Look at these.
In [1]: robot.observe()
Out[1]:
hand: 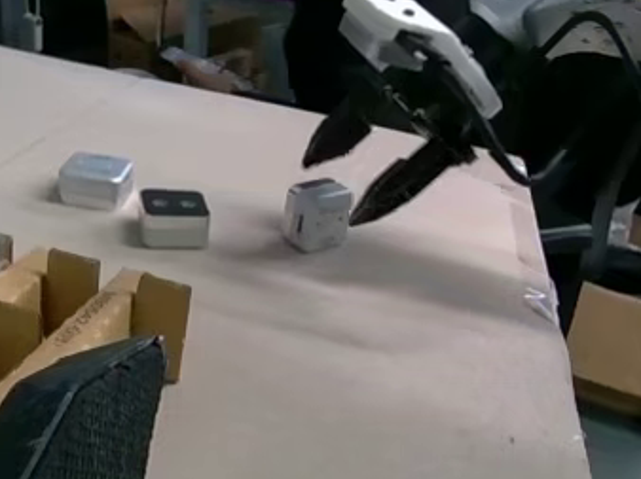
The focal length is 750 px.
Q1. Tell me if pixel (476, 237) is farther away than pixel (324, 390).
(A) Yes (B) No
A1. (A)

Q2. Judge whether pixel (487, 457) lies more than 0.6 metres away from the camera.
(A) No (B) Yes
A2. (A)

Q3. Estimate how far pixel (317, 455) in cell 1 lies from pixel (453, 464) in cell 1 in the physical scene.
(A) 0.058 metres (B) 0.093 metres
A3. (A)

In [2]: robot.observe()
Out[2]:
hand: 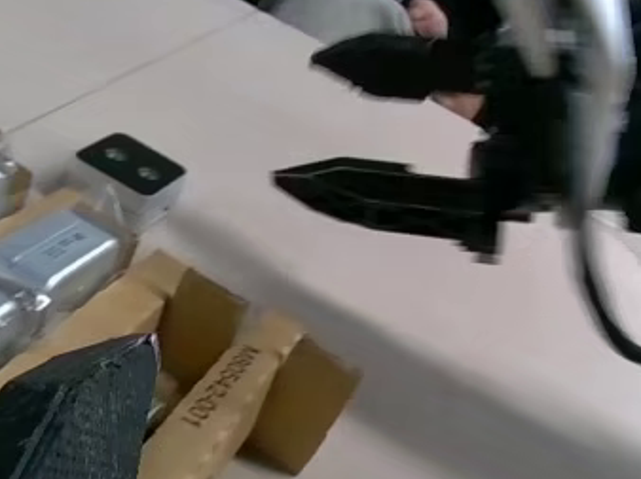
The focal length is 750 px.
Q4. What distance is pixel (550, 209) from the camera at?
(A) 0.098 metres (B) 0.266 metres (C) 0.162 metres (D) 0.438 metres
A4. (B)

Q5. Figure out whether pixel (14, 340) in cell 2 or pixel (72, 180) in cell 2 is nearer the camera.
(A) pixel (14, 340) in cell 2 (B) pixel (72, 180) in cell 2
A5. (A)

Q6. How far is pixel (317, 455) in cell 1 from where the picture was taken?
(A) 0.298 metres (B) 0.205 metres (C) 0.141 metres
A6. (A)

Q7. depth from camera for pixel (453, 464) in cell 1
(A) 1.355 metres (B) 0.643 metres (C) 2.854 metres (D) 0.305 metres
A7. (D)

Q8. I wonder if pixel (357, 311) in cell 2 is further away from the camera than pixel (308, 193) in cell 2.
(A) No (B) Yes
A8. (B)

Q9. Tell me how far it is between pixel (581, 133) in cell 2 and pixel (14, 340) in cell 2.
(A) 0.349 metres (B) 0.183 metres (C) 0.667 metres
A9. (B)

